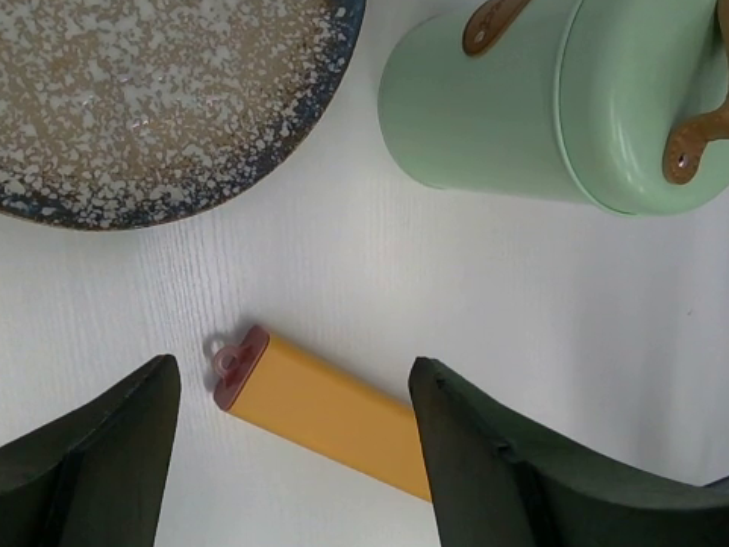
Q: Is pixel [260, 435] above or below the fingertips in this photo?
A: Below.
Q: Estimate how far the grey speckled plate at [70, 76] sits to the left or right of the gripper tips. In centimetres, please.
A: 11.1 centimetres to the left.
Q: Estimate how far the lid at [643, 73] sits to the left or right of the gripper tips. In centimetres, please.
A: 12.3 centimetres to the right.
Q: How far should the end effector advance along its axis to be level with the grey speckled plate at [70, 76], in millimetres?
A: 176 millimetres.
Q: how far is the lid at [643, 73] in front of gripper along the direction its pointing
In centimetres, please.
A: 11.7 centimetres.
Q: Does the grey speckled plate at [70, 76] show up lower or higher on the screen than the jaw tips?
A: Higher.
